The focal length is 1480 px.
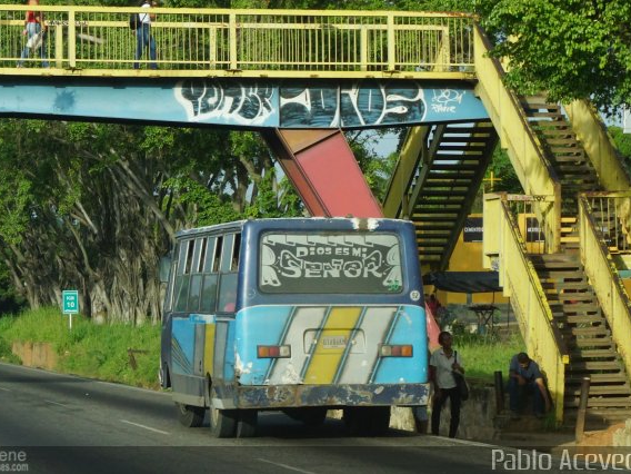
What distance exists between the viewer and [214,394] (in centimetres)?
1966

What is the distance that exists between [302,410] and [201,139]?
1737 centimetres

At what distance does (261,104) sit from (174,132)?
9.16 meters

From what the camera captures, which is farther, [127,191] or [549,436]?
[127,191]

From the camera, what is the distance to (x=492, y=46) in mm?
29228

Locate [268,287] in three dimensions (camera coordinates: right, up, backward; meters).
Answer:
(-0.61, -0.65, -18.95)

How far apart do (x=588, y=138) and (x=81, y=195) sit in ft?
105

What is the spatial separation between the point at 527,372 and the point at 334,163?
824cm

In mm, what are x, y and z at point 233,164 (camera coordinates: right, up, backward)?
(-2327, 2074, -42079)

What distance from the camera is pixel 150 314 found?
60456 millimetres

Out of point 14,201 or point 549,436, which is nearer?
point 549,436

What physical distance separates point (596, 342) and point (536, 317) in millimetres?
1121

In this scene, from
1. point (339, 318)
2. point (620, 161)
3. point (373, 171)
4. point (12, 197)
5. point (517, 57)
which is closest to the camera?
point (339, 318)

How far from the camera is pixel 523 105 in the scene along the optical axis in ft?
98.2

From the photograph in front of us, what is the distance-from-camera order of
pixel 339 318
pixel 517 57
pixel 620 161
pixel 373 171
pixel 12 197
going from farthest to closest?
pixel 12 197 > pixel 373 171 > pixel 620 161 > pixel 517 57 > pixel 339 318

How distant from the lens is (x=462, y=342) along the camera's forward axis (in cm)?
3643

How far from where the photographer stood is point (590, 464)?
628 inches

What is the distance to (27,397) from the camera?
3096 centimetres

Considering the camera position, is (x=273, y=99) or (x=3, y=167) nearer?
(x=273, y=99)

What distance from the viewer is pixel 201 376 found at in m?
20.6

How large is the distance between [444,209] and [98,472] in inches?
857

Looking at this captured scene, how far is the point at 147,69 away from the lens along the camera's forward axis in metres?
29.1

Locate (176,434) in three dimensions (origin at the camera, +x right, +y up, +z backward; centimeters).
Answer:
(-193, -273, -2047)
